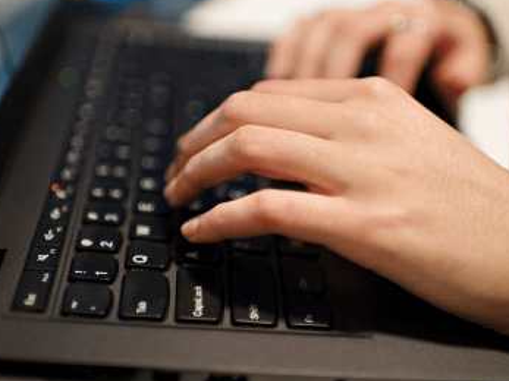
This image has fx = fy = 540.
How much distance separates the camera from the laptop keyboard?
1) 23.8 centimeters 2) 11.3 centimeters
1

